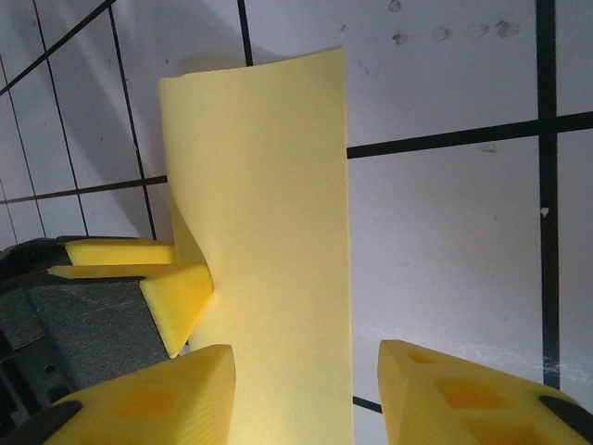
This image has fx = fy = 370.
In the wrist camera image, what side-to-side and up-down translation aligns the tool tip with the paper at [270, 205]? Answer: The move is 13 mm to the left and 11 mm up.
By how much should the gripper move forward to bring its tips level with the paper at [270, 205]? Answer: The paper at [270, 205] is 75 mm ahead.
